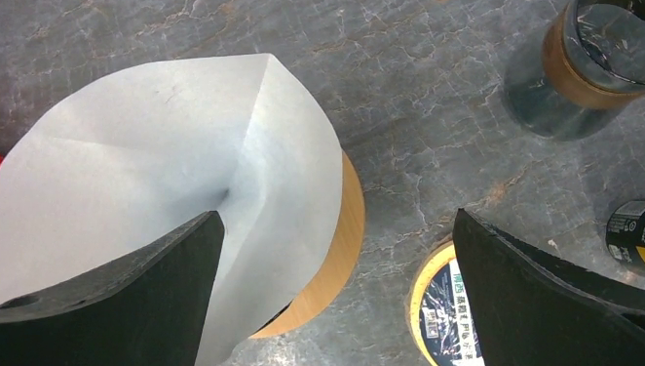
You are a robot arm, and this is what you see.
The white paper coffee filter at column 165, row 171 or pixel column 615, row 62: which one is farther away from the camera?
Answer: Pixel column 615, row 62.
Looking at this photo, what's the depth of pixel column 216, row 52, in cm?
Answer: 38.2 cm.
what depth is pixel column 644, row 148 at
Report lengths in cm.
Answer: 30.8 cm.
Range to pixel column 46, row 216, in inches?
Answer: 5.5 in.
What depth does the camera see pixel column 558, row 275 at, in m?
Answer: 0.086 m.
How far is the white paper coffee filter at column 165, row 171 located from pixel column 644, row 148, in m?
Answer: 0.342 m.
